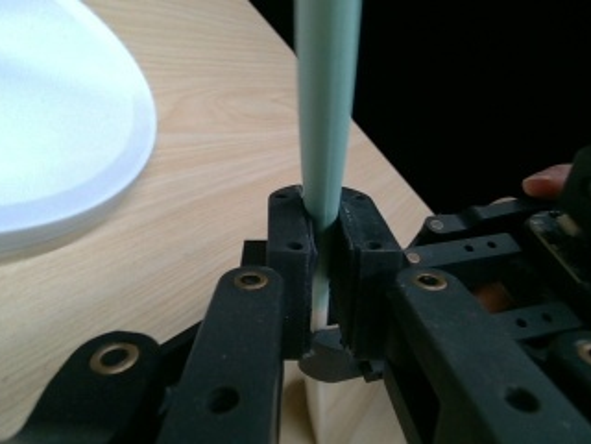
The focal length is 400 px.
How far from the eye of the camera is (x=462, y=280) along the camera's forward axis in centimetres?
15.3

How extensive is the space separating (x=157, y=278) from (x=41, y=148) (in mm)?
74

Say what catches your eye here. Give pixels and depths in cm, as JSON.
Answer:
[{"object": "utensil", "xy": [324, 119], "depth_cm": 7.7}]

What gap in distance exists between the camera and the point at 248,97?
347 millimetres

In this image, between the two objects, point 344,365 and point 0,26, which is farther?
point 0,26

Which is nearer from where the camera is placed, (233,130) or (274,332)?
(274,332)

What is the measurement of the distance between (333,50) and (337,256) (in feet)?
0.15

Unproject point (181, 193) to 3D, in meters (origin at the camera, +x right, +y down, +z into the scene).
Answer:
(-0.064, -0.016, 0.223)

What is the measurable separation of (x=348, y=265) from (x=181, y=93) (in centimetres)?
24.0

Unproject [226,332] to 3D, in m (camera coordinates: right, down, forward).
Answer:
(-0.011, 0.017, 0.062)

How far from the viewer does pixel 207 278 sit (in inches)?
7.85

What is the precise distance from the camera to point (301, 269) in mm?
83

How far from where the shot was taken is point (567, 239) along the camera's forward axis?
0.472ft

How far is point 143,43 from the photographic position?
0.29 meters

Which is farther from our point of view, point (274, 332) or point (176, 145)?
point (176, 145)

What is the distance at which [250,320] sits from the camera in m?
0.07

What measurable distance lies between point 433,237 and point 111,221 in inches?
5.54

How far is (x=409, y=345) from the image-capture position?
0.07 metres
